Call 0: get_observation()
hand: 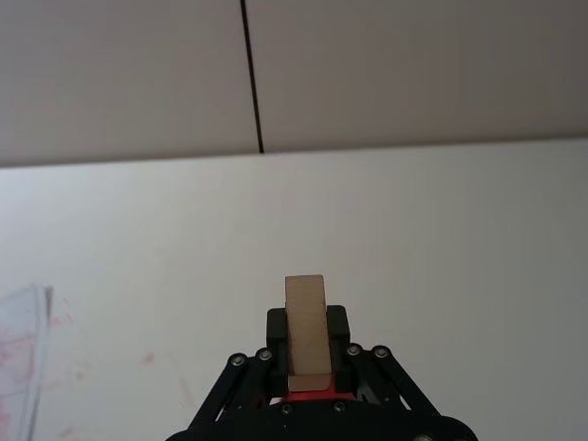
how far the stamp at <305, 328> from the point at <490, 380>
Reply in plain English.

Straight-line distance, the stamp at <305, 328> to the point at <490, 380>: 155 mm.

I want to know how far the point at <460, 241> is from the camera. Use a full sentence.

The distance between the lens and the point at <460, 241> is 316 mm.

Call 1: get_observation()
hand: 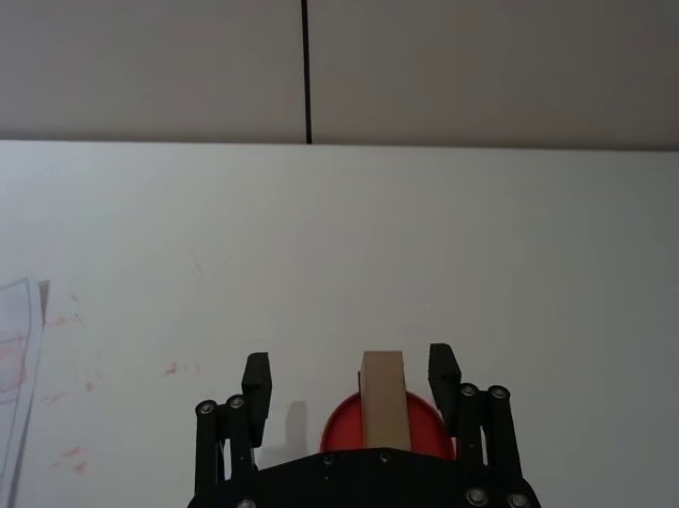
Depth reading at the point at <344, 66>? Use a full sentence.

From where the picture was taken, the point at <344, 66> is about 316 mm away.

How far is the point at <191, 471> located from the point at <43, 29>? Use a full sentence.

The distance separating the point at <191, 471> and the point at <43, 29> is roughly 314 mm.

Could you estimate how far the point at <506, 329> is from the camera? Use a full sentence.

The range from the camera to the point at <506, 329> is 263 mm.

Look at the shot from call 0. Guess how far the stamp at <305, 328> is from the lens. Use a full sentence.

Seen from the camera, the stamp at <305, 328> lies at a depth of 163 mm.

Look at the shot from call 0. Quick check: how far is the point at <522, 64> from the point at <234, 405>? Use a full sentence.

The Euclidean distance from the point at <522, 64> to the point at <234, 405> measures 356 mm.

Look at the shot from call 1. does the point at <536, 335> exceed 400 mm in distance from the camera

no

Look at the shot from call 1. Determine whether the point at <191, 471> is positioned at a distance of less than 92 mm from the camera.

no

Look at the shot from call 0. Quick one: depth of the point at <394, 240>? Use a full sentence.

The camera is separated from the point at <394, 240> by 318 mm.

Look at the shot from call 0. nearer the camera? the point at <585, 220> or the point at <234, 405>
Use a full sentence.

Of the point at <585, 220> and the point at <234, 405>, the camera is closer to the point at <234, 405>.

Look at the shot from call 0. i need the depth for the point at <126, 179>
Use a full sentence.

In camera coordinates, the point at <126, 179> has a depth of 372 mm.

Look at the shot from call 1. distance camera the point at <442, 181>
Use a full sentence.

The point at <442, 181> is at a depth of 337 mm.

